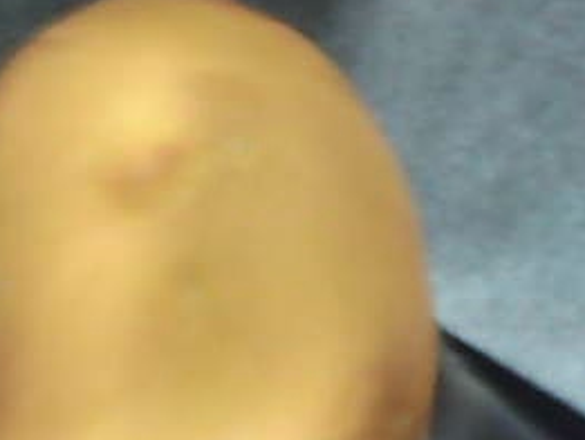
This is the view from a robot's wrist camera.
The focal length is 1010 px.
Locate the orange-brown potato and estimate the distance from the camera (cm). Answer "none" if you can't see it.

column 158, row 315, 9.7 centimetres

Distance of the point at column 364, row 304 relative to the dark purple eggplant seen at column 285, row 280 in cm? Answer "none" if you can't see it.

none

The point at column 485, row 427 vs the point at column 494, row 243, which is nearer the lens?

the point at column 485, row 427

